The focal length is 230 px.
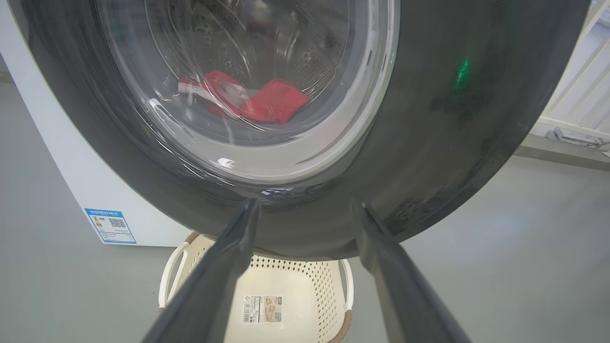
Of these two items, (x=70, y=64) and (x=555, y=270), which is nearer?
(x=70, y=64)

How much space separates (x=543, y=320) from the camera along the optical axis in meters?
0.544

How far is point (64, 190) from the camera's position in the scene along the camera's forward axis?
592 mm

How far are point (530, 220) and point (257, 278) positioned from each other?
1024 millimetres

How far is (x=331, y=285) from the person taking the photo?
0.443m

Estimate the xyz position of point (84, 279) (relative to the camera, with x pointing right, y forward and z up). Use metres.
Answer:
(-0.447, 0.450, -0.228)

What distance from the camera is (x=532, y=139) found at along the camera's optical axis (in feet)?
4.450

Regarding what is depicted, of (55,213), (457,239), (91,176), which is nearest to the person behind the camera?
(91,176)

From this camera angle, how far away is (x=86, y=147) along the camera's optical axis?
34.2 cm

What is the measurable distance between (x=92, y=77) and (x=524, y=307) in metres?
0.984

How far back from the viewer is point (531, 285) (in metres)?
0.622

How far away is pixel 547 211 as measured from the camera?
2.997 feet

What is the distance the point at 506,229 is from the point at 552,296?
23.5cm

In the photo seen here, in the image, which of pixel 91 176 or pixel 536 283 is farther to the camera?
pixel 536 283

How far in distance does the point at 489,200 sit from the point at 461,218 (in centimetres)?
22.8

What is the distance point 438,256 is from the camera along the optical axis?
0.654 metres

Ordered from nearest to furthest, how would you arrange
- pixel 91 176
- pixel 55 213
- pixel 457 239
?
pixel 91 176 → pixel 55 213 → pixel 457 239

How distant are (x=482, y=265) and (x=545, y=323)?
0.180 m

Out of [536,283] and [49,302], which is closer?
[49,302]

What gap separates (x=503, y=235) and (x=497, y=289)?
24.6cm

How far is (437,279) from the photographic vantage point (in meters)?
0.590

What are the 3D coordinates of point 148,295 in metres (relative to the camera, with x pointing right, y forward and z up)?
(-0.309, 0.451, -0.255)

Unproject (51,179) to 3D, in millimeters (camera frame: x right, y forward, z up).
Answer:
(-704, 613, -34)
